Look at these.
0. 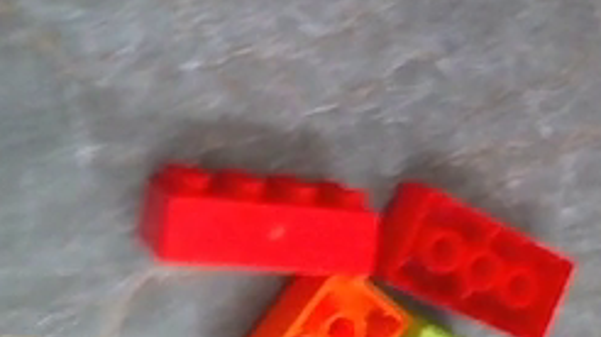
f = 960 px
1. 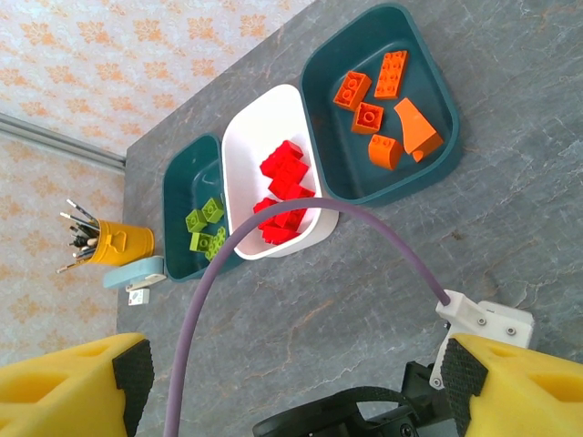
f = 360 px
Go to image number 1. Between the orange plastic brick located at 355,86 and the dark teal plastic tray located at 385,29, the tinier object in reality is the orange plastic brick.
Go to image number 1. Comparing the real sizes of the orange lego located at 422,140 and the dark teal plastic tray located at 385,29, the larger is the dark teal plastic tray.
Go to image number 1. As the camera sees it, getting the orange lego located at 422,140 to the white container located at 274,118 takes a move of 17.7 cm left, 7.4 cm up and 18.3 cm forward.
